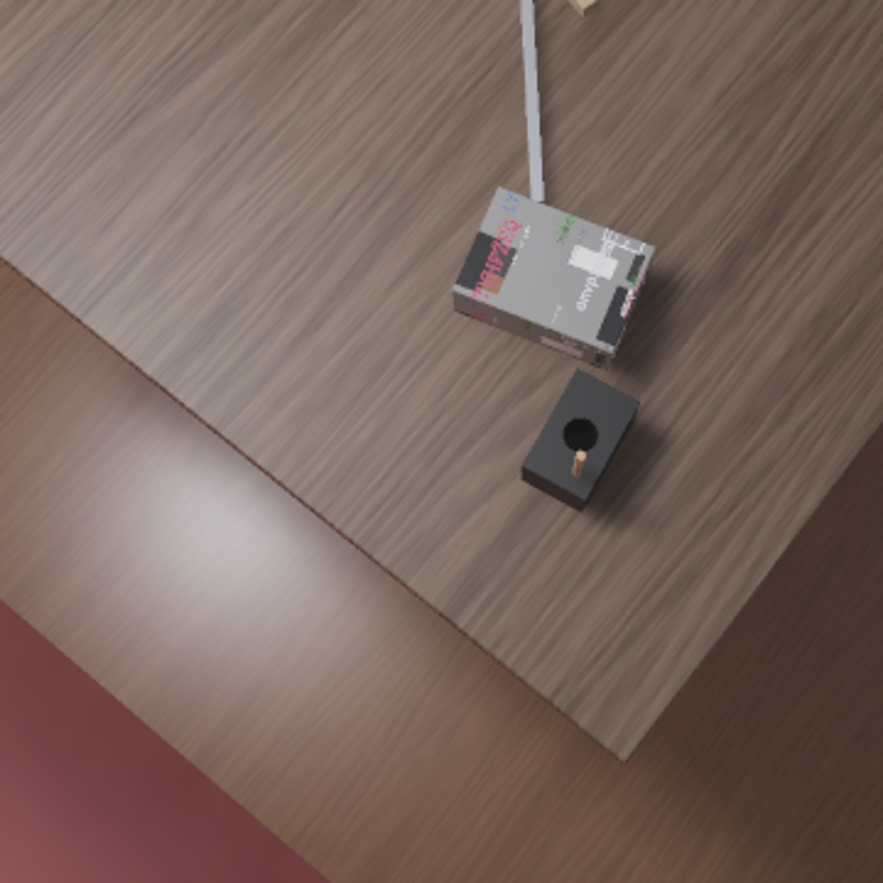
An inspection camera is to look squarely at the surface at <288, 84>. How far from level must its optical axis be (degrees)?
90 degrees
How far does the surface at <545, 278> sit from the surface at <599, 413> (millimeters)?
124 millimetres
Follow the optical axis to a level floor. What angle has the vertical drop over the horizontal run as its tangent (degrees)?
76 degrees
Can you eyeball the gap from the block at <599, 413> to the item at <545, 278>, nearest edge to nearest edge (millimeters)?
23 millimetres
